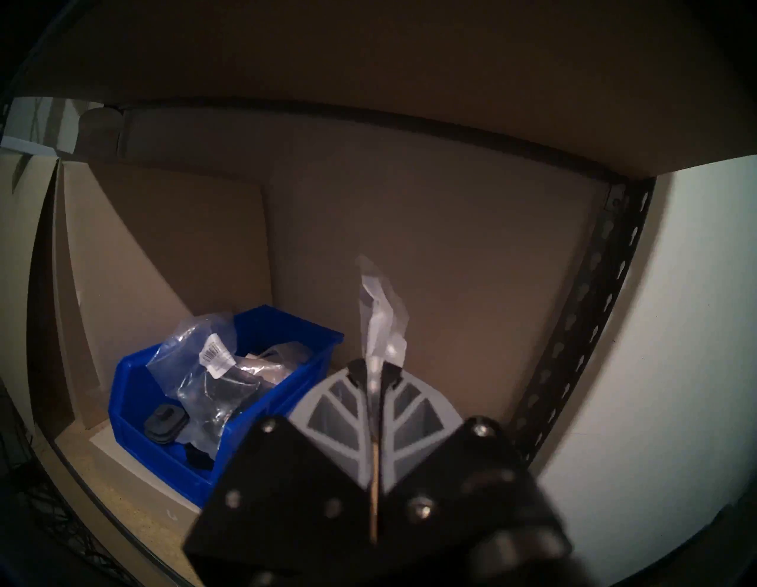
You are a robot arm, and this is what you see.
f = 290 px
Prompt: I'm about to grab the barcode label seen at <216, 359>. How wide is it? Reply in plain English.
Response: The real width of the barcode label seen at <216, 359> is roughly 2.7 centimeters.

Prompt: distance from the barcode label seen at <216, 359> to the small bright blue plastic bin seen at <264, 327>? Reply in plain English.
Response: Measured point to point, the barcode label seen at <216, 359> and the small bright blue plastic bin seen at <264, 327> are 11.3 centimeters apart.

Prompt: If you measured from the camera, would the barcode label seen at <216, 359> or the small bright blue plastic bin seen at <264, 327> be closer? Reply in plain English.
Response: Comparing the barcode label seen at <216, 359> and the small bright blue plastic bin seen at <264, 327>, the smaller distance from the camera belongs to the barcode label.

